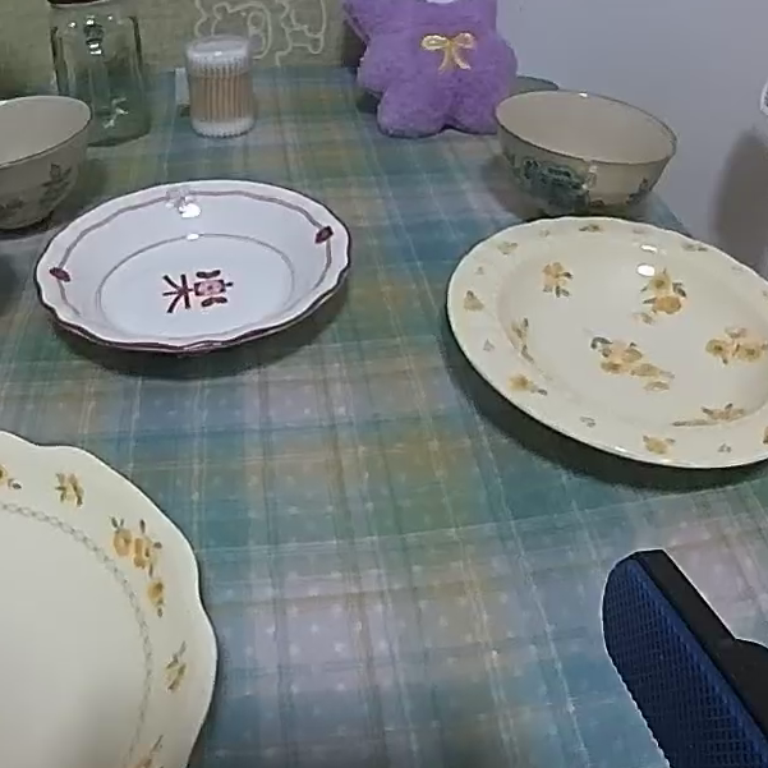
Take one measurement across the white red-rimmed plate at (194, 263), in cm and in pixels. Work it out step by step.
Actual size ≈ 17.3 cm
Edges: (36, 282), (350, 252)
Size in pixels = √((350 - 36)² + (282 - 252)²) = 315 px
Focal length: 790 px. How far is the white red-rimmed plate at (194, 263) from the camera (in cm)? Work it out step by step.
Distance from the camera = focal length × actual size / size in pixels = 790 × 17.3 / 315 = 43.4 cm
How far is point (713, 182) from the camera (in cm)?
83.3
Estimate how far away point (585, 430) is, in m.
0.307
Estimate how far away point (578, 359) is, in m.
0.385
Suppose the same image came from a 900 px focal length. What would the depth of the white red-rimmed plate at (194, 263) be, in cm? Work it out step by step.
Distance from the camera = focal length × actual size / size in pixels = 900 × 17.3 / 315 = 49.4 cm
